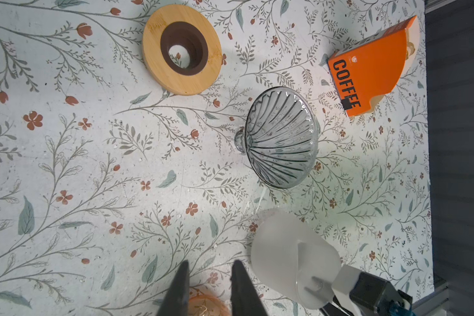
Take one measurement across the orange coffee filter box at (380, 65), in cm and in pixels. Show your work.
Physical span ≈ 8.7 cm
Edge pixels: (367, 37), (392, 89)
Span in the image = √((392 − 367)² + (89 − 37)²) = 58 px
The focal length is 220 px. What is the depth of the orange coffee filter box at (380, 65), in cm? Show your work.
Depth = focal length × physical span / span in the image = 220 × 8.7 / 58 = 33.0 cm
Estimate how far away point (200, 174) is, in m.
0.297
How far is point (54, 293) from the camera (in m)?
0.226
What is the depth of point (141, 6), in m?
0.269
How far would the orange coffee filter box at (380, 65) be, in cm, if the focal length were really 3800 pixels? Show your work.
Depth = focal length × physical span / span in the image = 3800 × 8.7 / 58 = 570.0 cm
